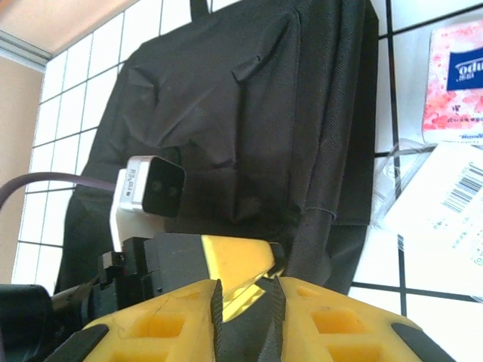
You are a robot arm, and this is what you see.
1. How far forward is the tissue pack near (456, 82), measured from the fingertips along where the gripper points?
4.8 inches
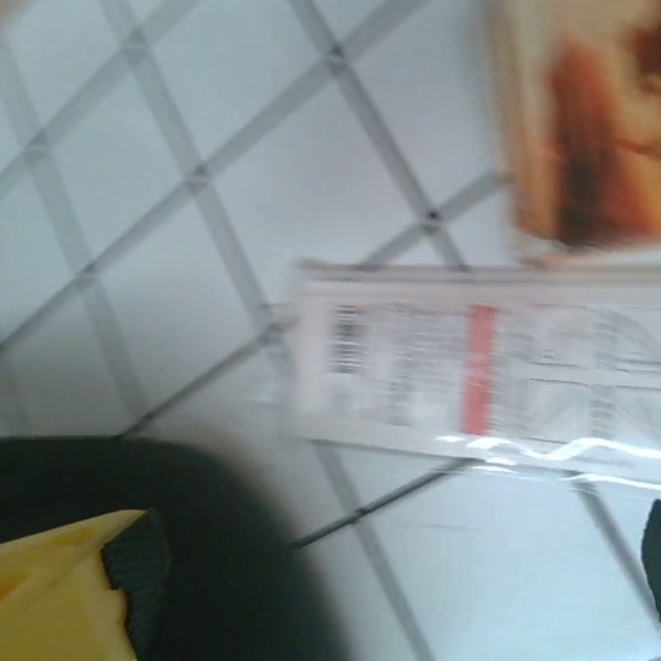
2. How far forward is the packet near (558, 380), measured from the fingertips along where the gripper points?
4.6 inches
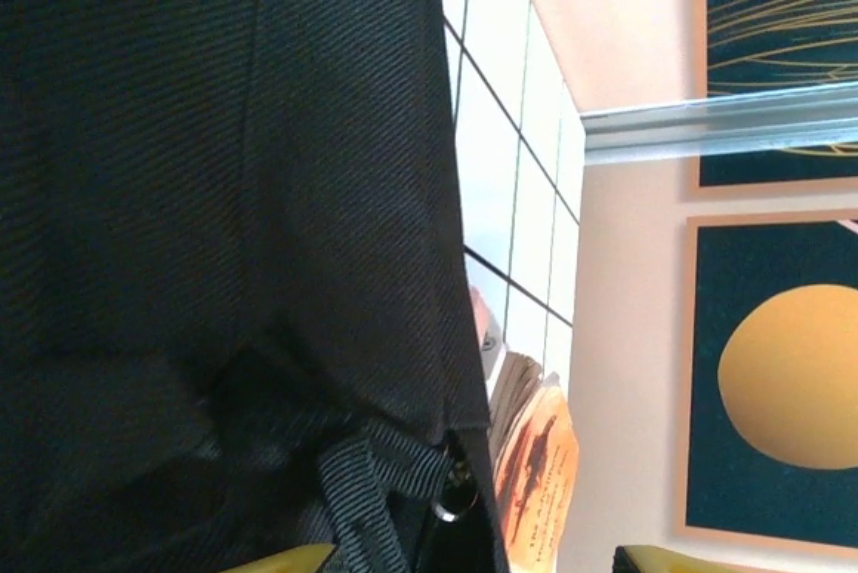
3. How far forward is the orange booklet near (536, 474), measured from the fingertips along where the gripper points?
9.4 inches
